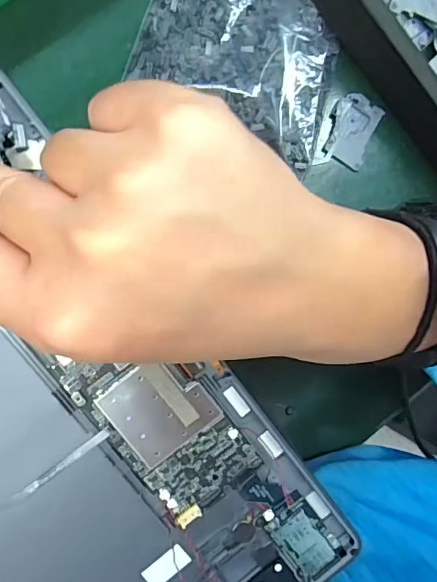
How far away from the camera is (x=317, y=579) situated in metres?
0.206

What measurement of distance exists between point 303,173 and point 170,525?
0.788 ft

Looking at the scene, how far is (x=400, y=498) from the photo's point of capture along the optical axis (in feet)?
0.816

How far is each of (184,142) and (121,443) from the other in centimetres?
13.5

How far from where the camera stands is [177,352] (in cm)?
12.5

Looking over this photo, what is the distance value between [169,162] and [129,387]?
0.113 m

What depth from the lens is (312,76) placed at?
32.3 cm

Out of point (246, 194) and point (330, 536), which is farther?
point (330, 536)

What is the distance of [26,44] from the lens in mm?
306

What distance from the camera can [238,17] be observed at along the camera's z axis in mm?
307

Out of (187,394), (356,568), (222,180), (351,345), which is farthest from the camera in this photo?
(356,568)

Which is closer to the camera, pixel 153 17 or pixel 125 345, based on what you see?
pixel 125 345

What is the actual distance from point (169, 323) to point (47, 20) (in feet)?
0.958

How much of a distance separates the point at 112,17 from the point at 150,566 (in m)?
0.332

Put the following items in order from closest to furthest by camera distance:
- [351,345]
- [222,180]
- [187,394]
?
[222,180] → [351,345] → [187,394]

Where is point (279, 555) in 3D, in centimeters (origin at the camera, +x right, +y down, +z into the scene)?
(2.7, 11.8, 20.5)

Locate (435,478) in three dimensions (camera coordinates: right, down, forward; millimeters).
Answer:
(118, 101, 250)

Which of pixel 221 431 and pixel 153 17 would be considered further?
pixel 153 17

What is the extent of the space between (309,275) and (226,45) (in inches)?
9.42

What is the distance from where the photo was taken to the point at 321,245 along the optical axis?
0.131m

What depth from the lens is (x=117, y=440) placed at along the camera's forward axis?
0.192 meters

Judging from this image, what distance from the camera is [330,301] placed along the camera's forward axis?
0.449 ft

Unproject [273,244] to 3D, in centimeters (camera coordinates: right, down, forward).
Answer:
(1.4, -1.2, 11.9)
